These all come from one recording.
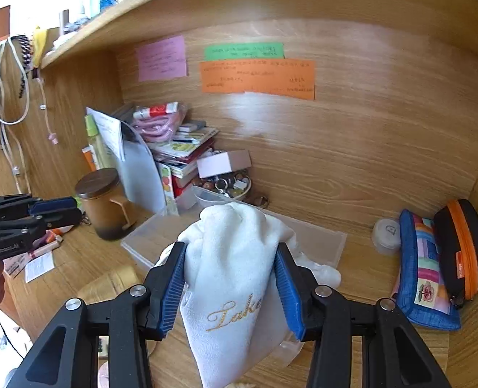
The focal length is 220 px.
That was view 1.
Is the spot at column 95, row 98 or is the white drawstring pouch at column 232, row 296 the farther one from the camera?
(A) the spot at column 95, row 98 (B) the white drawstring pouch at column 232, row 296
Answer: A
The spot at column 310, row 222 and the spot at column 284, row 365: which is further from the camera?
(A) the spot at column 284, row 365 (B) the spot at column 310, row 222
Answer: B
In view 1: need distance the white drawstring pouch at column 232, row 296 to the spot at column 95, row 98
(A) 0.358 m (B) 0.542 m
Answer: B
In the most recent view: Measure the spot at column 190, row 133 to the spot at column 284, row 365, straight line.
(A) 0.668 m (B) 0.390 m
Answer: B
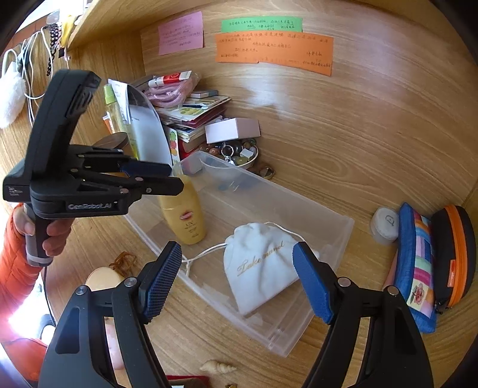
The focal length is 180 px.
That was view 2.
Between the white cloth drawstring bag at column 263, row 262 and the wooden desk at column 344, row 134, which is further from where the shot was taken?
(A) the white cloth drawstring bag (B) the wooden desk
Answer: B
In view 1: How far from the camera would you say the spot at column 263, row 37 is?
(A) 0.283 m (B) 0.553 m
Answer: A
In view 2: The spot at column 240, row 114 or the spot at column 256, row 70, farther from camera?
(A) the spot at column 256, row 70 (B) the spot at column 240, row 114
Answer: B
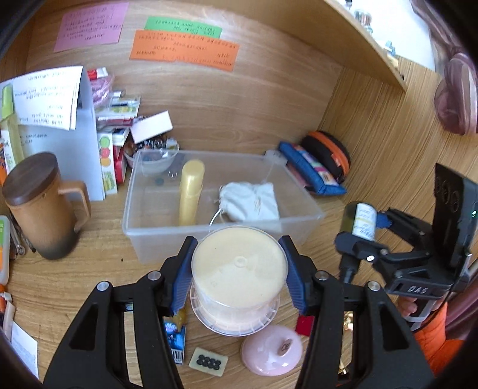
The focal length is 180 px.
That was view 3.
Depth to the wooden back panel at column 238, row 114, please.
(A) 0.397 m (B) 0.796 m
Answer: A
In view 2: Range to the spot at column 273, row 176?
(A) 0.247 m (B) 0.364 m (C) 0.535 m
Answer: B
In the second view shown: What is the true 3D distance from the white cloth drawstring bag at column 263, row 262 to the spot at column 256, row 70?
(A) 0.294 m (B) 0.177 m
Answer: A
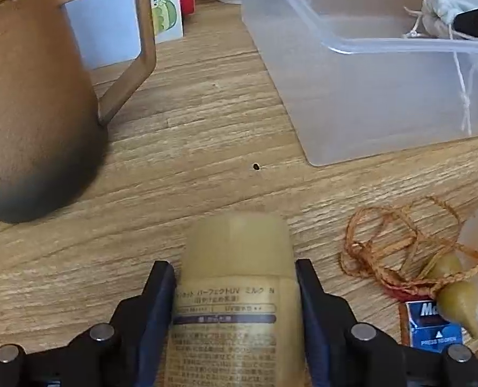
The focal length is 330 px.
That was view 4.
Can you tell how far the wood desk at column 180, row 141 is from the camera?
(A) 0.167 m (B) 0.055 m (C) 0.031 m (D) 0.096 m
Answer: A
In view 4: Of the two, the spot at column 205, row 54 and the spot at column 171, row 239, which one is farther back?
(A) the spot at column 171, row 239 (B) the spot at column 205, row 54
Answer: B
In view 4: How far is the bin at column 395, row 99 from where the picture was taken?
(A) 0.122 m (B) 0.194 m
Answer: A
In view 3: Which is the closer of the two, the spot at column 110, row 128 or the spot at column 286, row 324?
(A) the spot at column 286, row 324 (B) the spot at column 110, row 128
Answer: A
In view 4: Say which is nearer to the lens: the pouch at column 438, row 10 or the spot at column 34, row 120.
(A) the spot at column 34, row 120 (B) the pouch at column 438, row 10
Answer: A
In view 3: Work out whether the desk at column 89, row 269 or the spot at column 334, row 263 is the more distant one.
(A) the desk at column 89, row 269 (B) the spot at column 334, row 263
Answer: B
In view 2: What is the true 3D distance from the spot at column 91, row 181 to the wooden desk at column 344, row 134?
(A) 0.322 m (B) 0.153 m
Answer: A
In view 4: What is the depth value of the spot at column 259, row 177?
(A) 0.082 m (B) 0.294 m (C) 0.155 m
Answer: C
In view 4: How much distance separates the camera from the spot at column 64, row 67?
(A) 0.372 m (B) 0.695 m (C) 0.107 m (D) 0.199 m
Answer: C
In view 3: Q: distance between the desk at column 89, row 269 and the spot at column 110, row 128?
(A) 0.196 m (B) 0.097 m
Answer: A
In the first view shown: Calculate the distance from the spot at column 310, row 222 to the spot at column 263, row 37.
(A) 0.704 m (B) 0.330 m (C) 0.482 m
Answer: B
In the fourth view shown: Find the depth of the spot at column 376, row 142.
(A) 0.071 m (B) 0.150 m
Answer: B
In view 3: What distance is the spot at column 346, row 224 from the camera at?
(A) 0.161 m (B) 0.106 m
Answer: A
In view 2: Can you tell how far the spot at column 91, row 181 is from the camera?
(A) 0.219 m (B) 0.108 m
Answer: B
